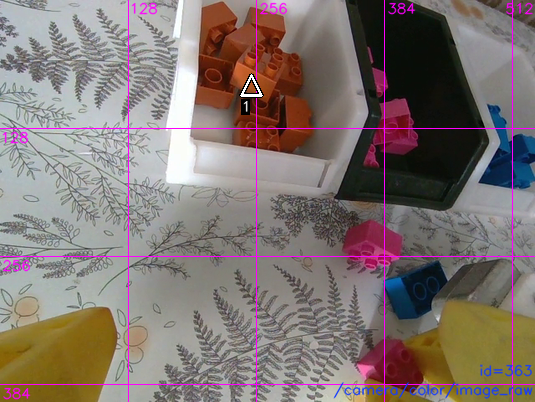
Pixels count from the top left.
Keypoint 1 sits 19.0 cm from the gripper's fingertips.
